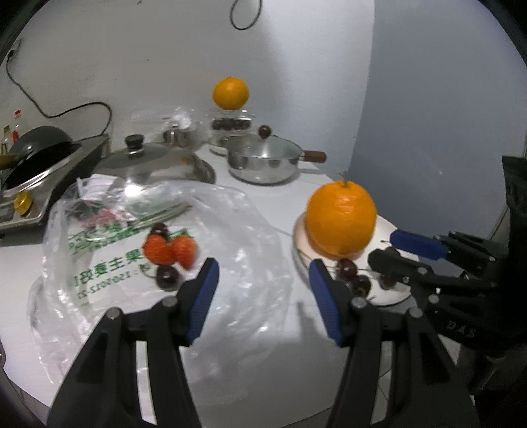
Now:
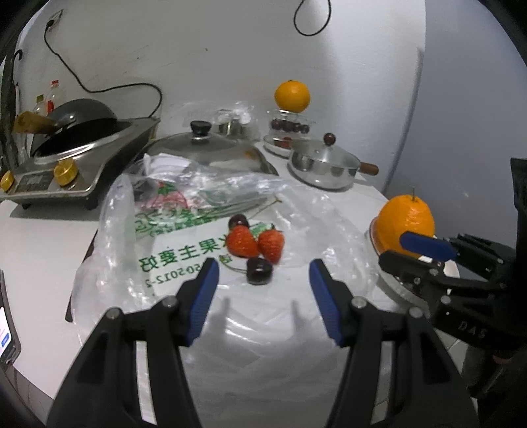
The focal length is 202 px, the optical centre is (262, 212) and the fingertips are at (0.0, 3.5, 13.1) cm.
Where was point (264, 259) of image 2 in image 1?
[176, 265]
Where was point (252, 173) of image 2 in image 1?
[167, 182]
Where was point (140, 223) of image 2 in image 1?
[80, 240]
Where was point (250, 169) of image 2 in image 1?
[181, 175]
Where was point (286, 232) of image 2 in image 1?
[203, 237]
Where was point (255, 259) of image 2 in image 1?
[165, 266]
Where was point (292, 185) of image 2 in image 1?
[205, 189]
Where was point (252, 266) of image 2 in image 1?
[161, 273]
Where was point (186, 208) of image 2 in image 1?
[116, 222]
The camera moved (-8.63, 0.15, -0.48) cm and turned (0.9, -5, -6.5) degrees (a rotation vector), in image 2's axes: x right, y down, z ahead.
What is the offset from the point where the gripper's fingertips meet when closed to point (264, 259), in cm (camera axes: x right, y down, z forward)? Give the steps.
Match in image 1: (176, 265)
Lens distortion: too large to triangulate
Depth ≈ 20.3 cm
Right of the camera = (x - centre x) * depth / focal length = (264 - 262) * 20.3 / 202 = 0.2 cm
Down from the camera = (y - centre y) * depth / focal length = (259 - 212) * 20.3 / 202 = 4.7 cm
From the fingertips = (right, down, depth) - fingertips = (0.2, 4.7, 20.3) - (0.0, 3.5, 13.1) = (0.2, 1.2, 7.2) cm
Between the fingers? no
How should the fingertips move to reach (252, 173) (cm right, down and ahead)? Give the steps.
Match in image 1: (167, 182)
Lens distortion: too large to triangulate
Depth ≈ 26.1 cm
Right of the camera = (x - centre x) * depth / focal length = (252 - 262) * 26.1 / 202 = -1.3 cm
Down from the camera = (y - centre y) * depth / focal length = (173 - 212) * 26.1 / 202 = -5.0 cm
From the fingertips = (right, down, depth) - fingertips = (-1.3, -5.0, 26.1) - (0.0, 3.5, 13.1) = (-1.3, -8.5, 13.0) cm
Between the fingers? no
